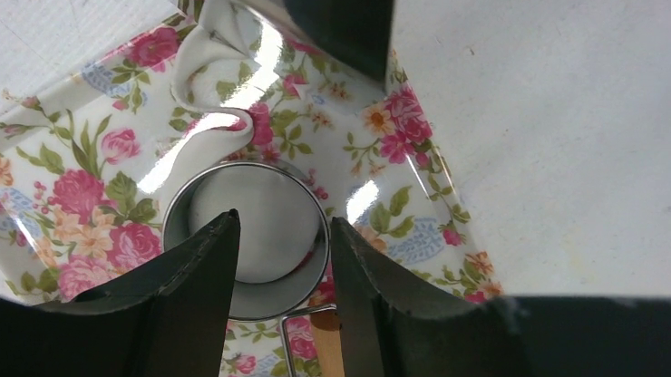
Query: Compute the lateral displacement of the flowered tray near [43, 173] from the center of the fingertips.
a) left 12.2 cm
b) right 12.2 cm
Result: a) left 12.2 cm
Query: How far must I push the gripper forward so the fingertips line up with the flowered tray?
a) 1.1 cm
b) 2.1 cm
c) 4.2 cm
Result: c) 4.2 cm
